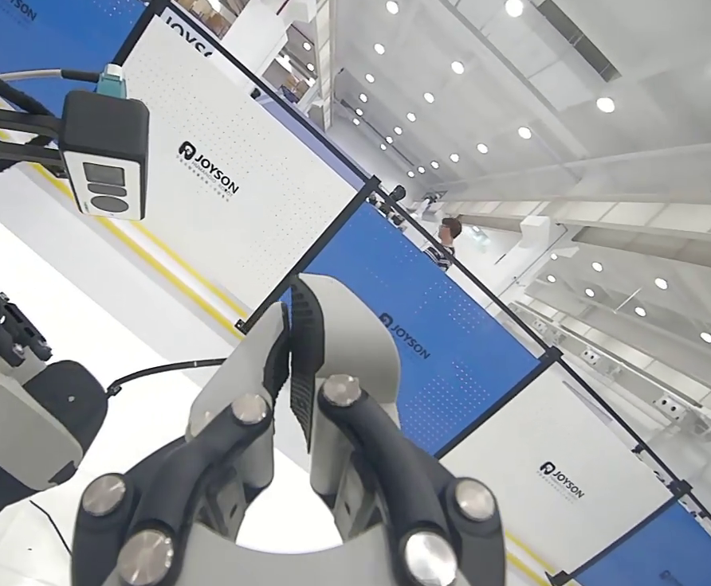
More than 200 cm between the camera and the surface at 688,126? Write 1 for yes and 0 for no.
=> 1
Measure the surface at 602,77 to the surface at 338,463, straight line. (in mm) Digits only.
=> 3970
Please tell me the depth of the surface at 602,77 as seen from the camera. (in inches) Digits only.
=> 121.6
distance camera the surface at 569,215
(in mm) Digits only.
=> 4449
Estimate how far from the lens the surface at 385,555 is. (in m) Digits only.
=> 0.065
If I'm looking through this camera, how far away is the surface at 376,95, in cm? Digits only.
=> 521.4
